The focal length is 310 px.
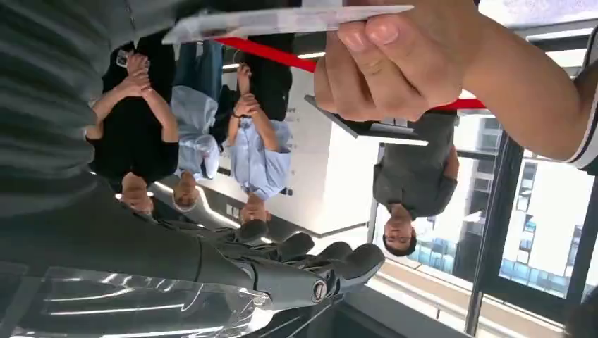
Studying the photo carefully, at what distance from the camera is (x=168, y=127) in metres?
1.693

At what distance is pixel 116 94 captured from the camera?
1.519 meters

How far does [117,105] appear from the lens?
1624mm

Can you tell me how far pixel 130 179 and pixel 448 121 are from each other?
6.111 ft

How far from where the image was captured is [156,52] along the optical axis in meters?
1.671

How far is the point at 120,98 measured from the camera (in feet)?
5.106

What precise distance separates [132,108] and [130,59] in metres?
0.270

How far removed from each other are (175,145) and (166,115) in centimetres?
19.9

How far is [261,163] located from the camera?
1.763 metres

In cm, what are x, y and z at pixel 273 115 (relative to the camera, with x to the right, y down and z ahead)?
(-14.5, -32.0, 173.3)

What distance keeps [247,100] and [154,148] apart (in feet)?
2.027

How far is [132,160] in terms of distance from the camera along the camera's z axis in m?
1.715

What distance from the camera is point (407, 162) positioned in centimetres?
187.1

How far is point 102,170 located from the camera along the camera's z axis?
168.6cm

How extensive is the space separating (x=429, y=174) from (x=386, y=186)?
0.272 m

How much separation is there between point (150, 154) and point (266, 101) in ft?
2.388

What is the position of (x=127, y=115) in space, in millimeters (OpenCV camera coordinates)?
(-933, -303, 1648)

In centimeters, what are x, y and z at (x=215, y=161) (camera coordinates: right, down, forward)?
(-61.7, -7.2, 223.7)
